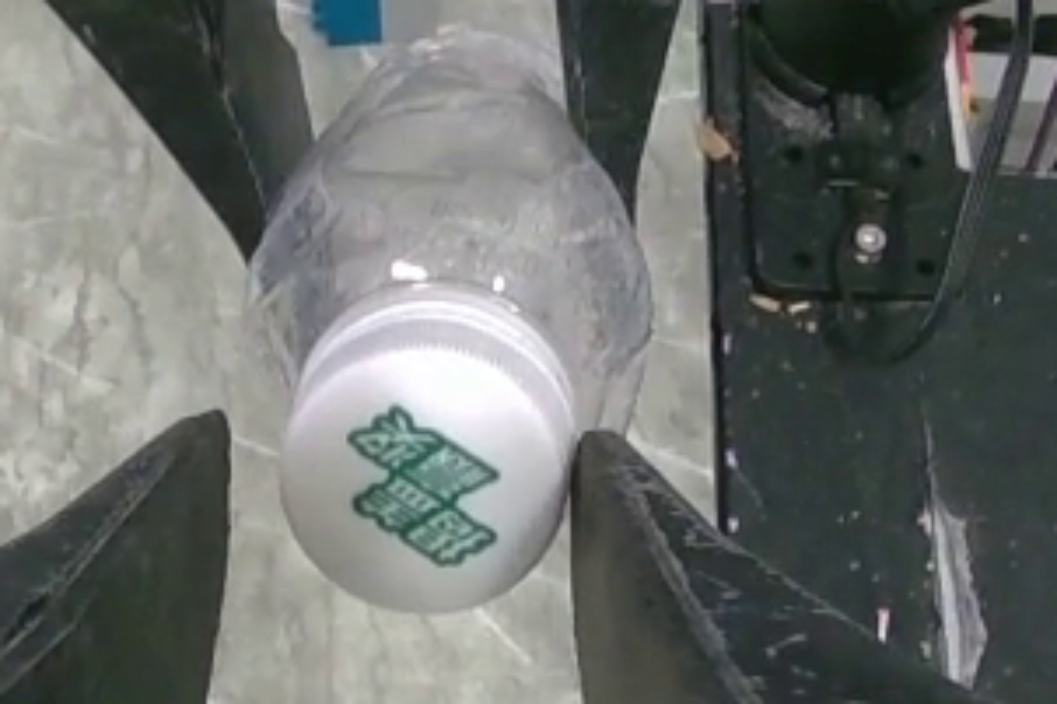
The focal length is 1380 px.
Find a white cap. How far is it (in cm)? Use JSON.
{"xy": [432, 425], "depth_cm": 13.5}
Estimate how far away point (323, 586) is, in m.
0.401
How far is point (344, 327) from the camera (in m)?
0.142
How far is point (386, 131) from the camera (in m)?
0.187
